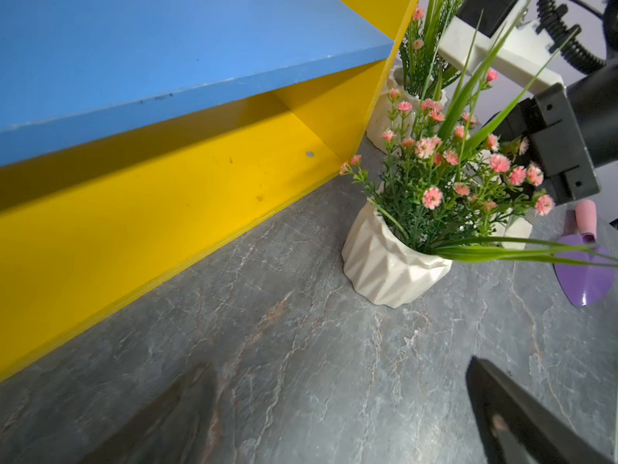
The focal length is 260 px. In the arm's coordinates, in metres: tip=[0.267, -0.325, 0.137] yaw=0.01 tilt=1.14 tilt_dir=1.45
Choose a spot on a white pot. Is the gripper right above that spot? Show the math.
White pot: pixel (392, 273)
Where the gripper would land: (291, 409)
Gap right in the image ≈ 0.064 m
Gap up in the image ≈ 0.082 m
Image right, in the arm's axes = (cos(yaw), sin(yaw)) = (cos(0.01), sin(0.01)) = (1.000, 0.010)
Image up, in the arm's axes = (-sin(yaw), cos(yaw)) = (-0.010, 1.000)
Move = gap right × image right + gap up × image up = 0.064 × (1.000, 0.010) + 0.082 × (-0.010, 1.000) = (0.063, 0.083) m
New position = tip + move = (0.267, -0.325) + (0.063, 0.083) = (0.330, -0.242) m
Distance to move = √(0.063² + 0.083²) = 0.104 m
Lined up (within 0.02 m)? 0.104 ≥ 0.02, so no
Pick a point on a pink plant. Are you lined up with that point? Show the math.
Pink plant: pixel (433, 195)
Where the gripper would land: (291, 409)
Gap right in the image ≈ 0.056 m
Gap up in the image ≈ 0.090 m
Image right, in the arm's axes = (cos(yaw), sin(yaw)) = (cos(0.01), sin(0.01)) = (1.000, 0.010)
Image up, in the arm's axes = (-sin(yaw), cos(yaw)) = (-0.010, 1.000)
Move = gap right × image right + gap up × image up = 0.056 × (1.000, 0.010) + 0.090 × (-0.010, 1.000) = (0.055, 0.091) m
New position = tip + move = (0.267, -0.325) + (0.055, 0.091) = (0.322, -0.234) m
Distance to move = √(0.055² + 0.091²) = 0.106 m
Lined up (within 0.02 m)? 0.106 ≥ 0.02, so no
